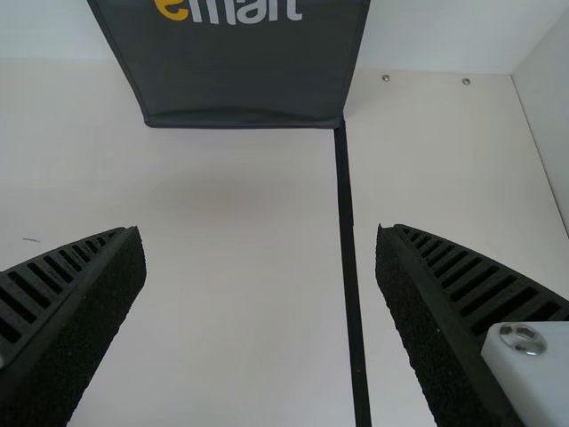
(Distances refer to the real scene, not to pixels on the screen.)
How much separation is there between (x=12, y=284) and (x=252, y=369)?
0.351 m

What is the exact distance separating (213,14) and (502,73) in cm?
52.2

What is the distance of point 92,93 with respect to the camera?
0.548 metres

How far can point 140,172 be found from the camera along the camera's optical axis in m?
0.492

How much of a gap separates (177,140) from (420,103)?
393 millimetres

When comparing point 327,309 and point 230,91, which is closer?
point 327,309

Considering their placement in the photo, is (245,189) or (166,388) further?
(245,189)

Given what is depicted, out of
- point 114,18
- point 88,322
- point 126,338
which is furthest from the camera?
point 126,338

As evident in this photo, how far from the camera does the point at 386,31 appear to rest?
1.757 ft

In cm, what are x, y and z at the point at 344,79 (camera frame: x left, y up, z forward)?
(-7.7, 17.4, 45.3)

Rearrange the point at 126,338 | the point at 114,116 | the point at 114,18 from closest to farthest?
the point at 114,18, the point at 126,338, the point at 114,116

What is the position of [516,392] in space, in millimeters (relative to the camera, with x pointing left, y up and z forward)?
(-38, -29, 56)

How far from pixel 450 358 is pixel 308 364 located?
35.8 centimetres

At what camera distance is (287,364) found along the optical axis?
395 mm

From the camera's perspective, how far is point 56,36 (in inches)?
21.20

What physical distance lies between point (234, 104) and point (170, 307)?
0.281m

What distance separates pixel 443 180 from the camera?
0.509 m

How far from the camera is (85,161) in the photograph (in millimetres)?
495

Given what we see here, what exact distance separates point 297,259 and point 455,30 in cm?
42.8

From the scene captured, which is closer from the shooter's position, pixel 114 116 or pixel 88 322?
pixel 88 322

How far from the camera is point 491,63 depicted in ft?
1.930

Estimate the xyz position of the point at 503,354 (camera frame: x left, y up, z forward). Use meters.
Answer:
(-0.038, -0.025, 0.060)

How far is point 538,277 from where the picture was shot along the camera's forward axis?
17.91 inches
